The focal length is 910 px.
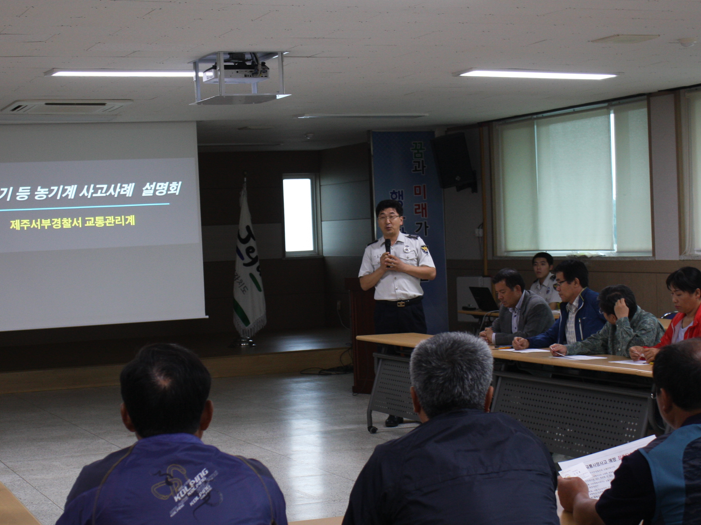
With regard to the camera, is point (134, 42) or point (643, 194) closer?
point (134, 42)

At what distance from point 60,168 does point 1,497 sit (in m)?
5.60

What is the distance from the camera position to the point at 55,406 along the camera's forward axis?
26.5 ft

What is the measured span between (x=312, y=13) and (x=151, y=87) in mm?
2347

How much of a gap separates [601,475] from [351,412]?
5010mm

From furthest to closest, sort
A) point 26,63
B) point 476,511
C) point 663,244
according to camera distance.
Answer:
point 663,244 → point 26,63 → point 476,511

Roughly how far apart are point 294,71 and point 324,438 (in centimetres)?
259

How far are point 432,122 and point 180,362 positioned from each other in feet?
27.5

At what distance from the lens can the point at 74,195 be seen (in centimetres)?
781

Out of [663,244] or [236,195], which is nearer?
[663,244]

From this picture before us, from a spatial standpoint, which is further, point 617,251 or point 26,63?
point 617,251

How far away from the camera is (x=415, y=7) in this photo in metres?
4.64

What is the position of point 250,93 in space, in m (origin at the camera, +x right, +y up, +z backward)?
(-0.67, 1.14, -6.10)

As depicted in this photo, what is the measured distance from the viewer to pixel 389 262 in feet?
23.3

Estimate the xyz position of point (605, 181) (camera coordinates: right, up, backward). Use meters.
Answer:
(2.48, 0.79, -9.05)

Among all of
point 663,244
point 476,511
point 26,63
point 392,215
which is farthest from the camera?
point 663,244

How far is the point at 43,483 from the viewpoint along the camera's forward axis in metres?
5.23

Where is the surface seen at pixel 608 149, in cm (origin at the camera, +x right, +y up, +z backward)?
(249, 109, -899)

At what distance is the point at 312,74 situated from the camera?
6.49 m

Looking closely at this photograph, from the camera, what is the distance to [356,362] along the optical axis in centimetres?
818

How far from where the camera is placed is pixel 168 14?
176 inches

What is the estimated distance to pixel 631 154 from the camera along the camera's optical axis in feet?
28.7

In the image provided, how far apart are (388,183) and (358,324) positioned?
8.36 feet
